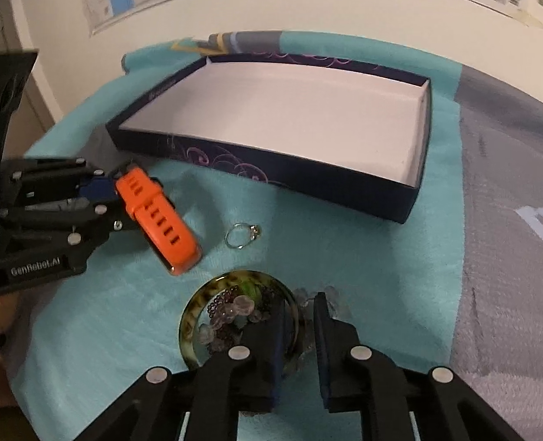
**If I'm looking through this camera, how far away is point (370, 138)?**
20.2 cm

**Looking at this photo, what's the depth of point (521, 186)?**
15.1 cm

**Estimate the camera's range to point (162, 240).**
11.0 cm

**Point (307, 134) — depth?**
21.3 cm

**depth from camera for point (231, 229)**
16.5 cm

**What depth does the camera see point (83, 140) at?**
29.5 cm

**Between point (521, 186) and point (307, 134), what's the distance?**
19.7 cm

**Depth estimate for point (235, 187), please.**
18.8 cm

